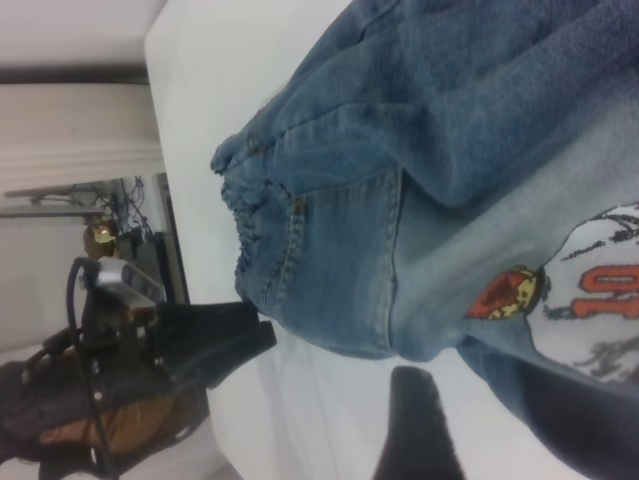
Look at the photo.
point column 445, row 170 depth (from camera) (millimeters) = 233
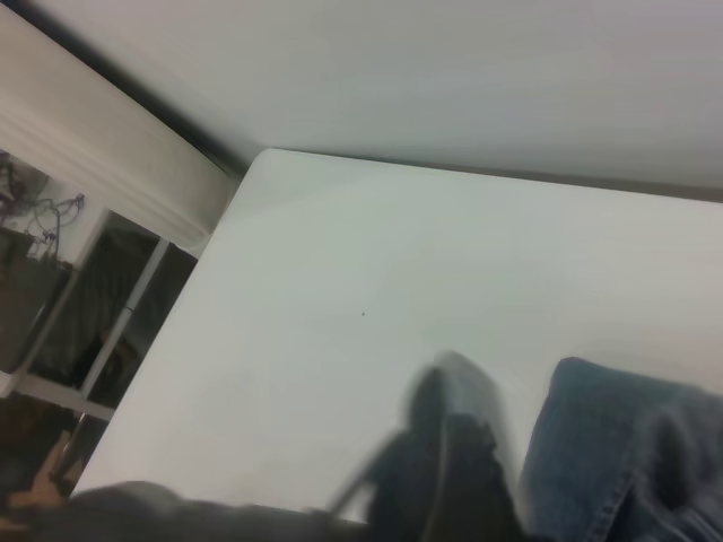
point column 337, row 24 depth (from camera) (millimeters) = 534
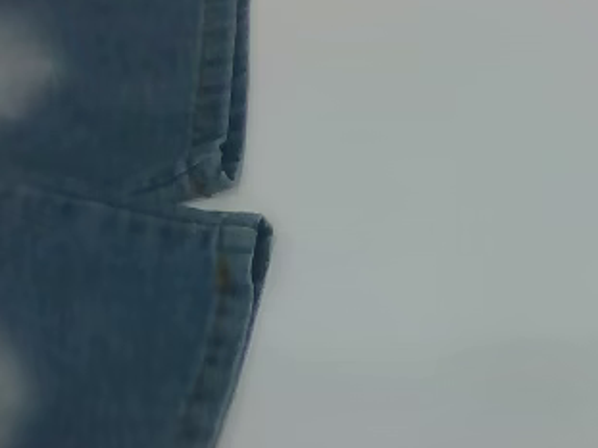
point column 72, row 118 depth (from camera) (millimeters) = 543
